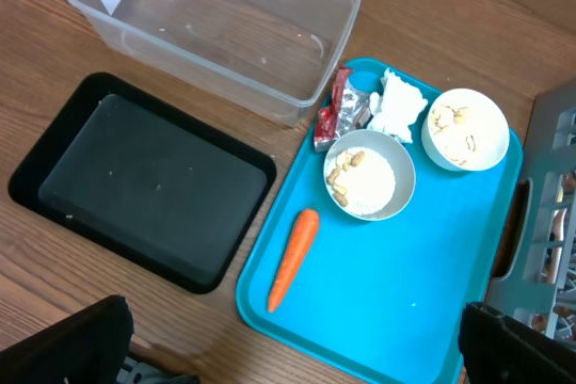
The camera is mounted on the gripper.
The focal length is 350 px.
After a 70 centimeters push forward along its pointing axis, is the end effector still shy of the black tray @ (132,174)?
No.

To center the gripper on the black tray, go left or right?
Left.

